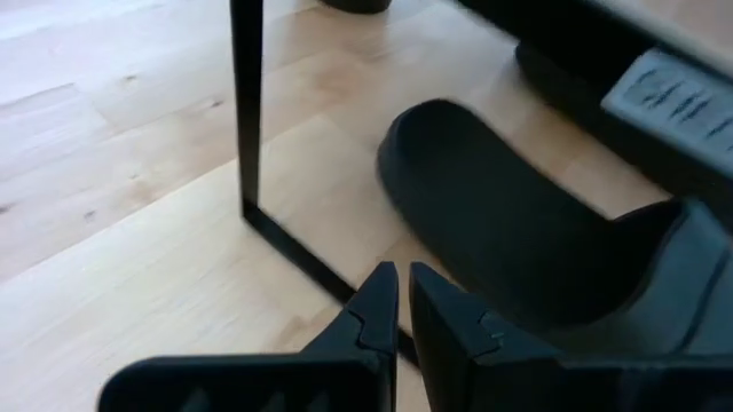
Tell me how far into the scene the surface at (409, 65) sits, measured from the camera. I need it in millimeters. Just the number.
289

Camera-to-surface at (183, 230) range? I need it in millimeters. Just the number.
171

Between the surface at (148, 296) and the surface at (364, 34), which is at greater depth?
surface at (364, 34)

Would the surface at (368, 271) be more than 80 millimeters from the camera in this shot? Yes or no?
yes

